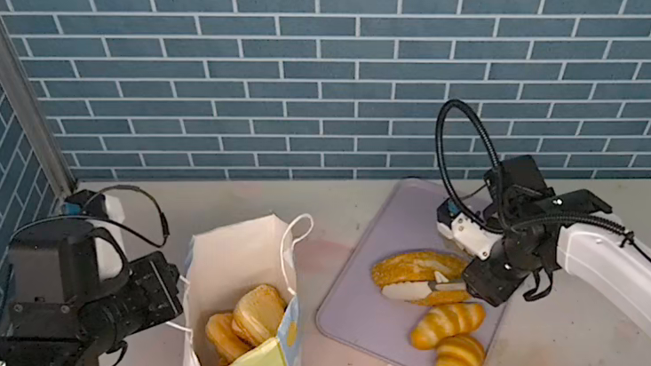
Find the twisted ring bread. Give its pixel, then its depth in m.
(224, 342), 0.834 m
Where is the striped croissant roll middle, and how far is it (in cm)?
(434, 324), 100.3 cm
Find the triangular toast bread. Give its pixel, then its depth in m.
(257, 318), 0.823 m
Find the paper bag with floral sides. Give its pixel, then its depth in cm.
(241, 297), 85.0 cm
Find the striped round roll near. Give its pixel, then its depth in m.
(459, 358), 0.951 m
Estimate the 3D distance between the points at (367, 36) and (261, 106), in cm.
23.0
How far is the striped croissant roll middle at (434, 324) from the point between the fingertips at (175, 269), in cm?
43.0
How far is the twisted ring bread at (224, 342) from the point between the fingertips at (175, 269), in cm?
14.0
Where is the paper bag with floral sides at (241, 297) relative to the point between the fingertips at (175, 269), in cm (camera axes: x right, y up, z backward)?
5.6, -4.1, -11.0
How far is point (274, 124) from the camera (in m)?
1.189
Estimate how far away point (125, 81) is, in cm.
112.1
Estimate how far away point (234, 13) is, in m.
1.017
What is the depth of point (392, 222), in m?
1.202
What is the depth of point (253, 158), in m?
1.256
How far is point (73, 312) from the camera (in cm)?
52.2
